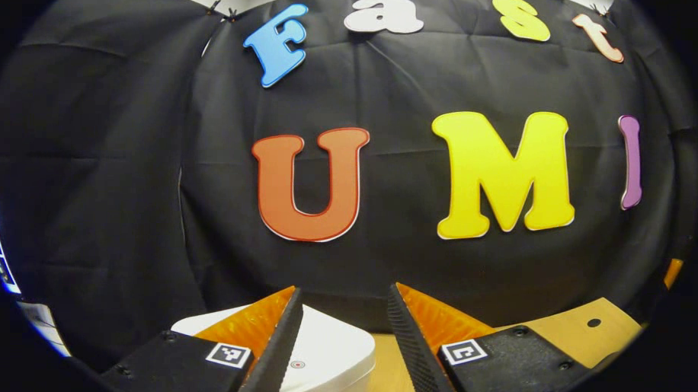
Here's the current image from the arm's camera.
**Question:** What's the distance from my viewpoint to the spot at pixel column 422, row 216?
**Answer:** 49.2 cm

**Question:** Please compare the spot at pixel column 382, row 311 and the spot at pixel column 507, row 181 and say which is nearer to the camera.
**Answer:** The spot at pixel column 507, row 181

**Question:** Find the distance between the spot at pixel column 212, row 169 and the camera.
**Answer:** 59.3 cm

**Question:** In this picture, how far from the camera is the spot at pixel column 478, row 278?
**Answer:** 45.7 cm

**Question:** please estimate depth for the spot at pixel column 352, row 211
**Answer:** 53.8 cm

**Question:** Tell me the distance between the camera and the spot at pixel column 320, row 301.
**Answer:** 55.7 cm

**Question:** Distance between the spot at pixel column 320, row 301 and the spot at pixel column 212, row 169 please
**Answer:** 48.9 cm

